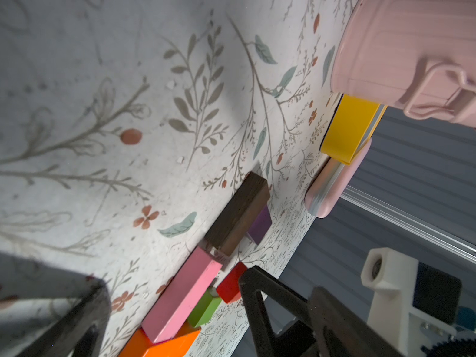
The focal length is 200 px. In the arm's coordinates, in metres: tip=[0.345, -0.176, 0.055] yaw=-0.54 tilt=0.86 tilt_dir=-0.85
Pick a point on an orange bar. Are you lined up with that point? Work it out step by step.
Orange bar: at (139, 351)
Going straight down, the gripper lands at: (160, 247)
Offset right in the image ~ -0.036 m
Offset up in the image ~ -0.059 m
Image right, in the arm's axes = (cos(yaw), sin(yaw)) = (cos(-0.54), sin(-0.54)) = (0.858, -0.514)
Image up, in the arm's axes = (-sin(yaw), cos(yaw)) = (0.514, 0.858)
Move = offset right * image right + offset up * image up = -0.036 * (0.858, -0.514) + (-0.059) * (0.514, 0.858) = (-0.061, -0.032) m
Goal = tip + move = (0.345, -0.176) + (-0.061, -0.032) = (0.284, -0.208) m
Distance to move = sqrt((-0.061)**2 + (-0.032)**2) = 0.069 m
Lined up (within 0.02 m)? 0.069 >= 0.02, so no
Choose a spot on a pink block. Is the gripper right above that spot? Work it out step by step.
Pink block: at (165, 318)
Going straight down, the gripper lands at: (160, 247)
Offset right in the image ~ -0.015 m, ignoring height (the point only appears right of the landing spot because of the viewpoint)
Offset up in the image ~ -0.049 m
Image right, in the arm's axes = (cos(yaw), sin(yaw)) = (cos(-0.54), sin(-0.54)) = (0.858, -0.514)
Image up, in the arm's axes = (-sin(yaw), cos(yaw)) = (0.514, 0.858)
Move = offset right * image right + offset up * image up = -0.015 * (0.858, -0.514) + (-0.049) * (0.514, 0.858) = (-0.038, -0.034) m
Goal = tip + move = (0.345, -0.176) + (-0.038, -0.034) = (0.307, -0.210) m
Distance to move = sqrt((-0.038)**2 + (-0.034)**2) = 0.051 m
Lined up (within 0.02 m)? 0.051 >= 0.02, so no
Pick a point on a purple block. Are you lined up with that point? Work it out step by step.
Purple block: at (260, 226)
Going straight down, the gripper lands at: (160, 247)
Offset right in the image ~ 0.092 m
Offset up in the image ~ -0.054 m, ignoring height (the point only appears above the landing spot because of the viewpoint)
Image right, in the arm's axes = (cos(yaw), sin(yaw)) = (cos(-0.54), sin(-0.54)) = (0.858, -0.514)
Image up, in the arm's axes = (-sin(yaw), cos(yaw)) = (0.514, 0.858)
Move = offset right * image right + offset up * image up = 0.092 * (0.858, -0.514) + (-0.054) * (0.514, 0.858) = (0.051, -0.094) m
Goal = tip + move = (0.345, -0.176) + (0.051, -0.094) = (0.396, -0.270) m
Distance to move = sqrt(0.051**2 + (-0.094)**2) = 0.107 m
Lined up (within 0.02 m)? 0.107 >= 0.02, so no
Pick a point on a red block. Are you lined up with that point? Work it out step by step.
Red block: at (230, 293)
Going straight down, the gripper lands at: (160, 247)
Offset right in the image ~ 0.026 m
Offset up in the image ~ -0.052 m
Image right, in the arm's axes = (cos(yaw), sin(yaw)) = (cos(-0.54), sin(-0.54)) = (0.858, -0.514)
Image up, in the arm's axes = (-sin(yaw), cos(yaw)) = (0.514, 0.858)
Move = offset right * image right + offset up * image up = 0.026 * (0.858, -0.514) + (-0.052) * (0.514, 0.858) = (-0.004, -0.058) m
Goal = tip + move = (0.345, -0.176) + (-0.004, -0.058) = (0.341, -0.234) m
Distance to move = sqrt((-0.004)**2 + (-0.058)**2) = 0.058 m
Lined up (within 0.02 m)? 0.058 >= 0.02, so no
